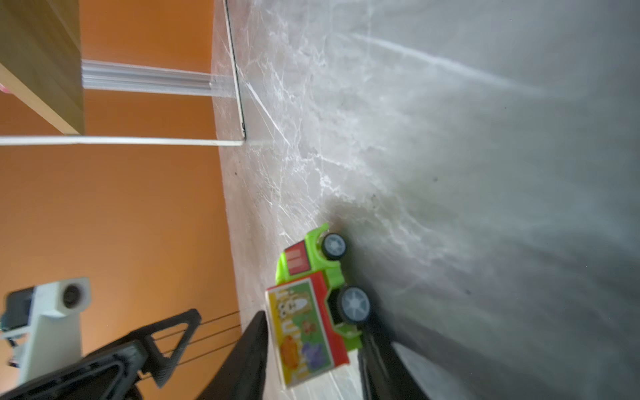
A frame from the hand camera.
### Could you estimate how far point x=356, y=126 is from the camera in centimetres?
8.8

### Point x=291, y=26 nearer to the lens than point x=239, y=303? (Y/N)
Y.

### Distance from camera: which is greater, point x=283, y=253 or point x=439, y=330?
point x=283, y=253

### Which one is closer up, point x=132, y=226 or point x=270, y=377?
point x=270, y=377

